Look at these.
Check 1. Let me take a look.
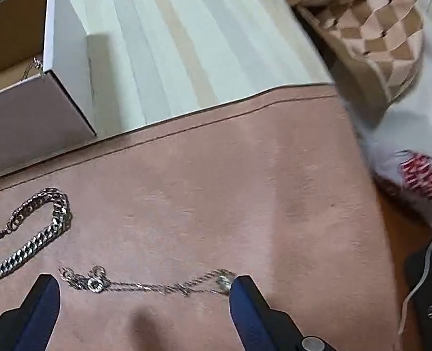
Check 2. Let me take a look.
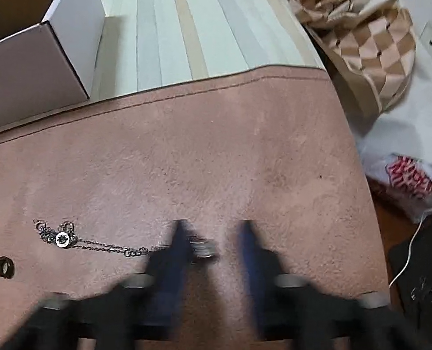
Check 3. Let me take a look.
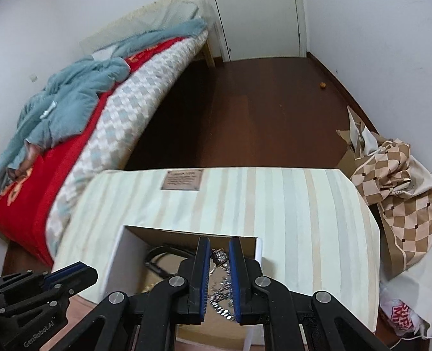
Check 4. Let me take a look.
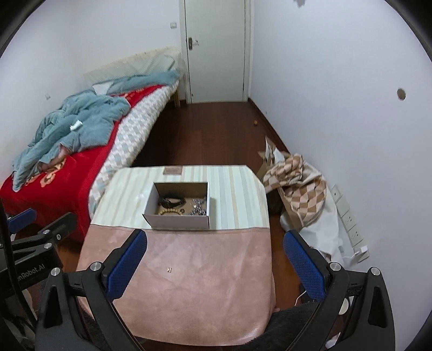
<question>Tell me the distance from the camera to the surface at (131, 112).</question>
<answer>1007 mm</answer>
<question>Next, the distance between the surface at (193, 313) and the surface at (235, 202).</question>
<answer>354 mm</answer>
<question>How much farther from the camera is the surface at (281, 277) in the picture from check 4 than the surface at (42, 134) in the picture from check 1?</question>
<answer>543 mm</answer>
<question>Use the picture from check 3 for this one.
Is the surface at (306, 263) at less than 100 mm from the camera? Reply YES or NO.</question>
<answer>NO</answer>
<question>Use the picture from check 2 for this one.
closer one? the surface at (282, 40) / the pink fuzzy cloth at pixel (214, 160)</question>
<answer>The pink fuzzy cloth at pixel (214, 160)</answer>
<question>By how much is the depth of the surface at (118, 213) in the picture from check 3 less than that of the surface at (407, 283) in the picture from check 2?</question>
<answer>120 mm</answer>
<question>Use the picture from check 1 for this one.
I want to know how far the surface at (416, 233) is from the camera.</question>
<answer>596 mm</answer>
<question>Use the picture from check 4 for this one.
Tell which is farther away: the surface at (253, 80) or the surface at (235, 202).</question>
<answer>The surface at (253, 80)</answer>
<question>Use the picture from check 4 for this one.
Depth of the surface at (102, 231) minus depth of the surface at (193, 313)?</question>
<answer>141 mm</answer>
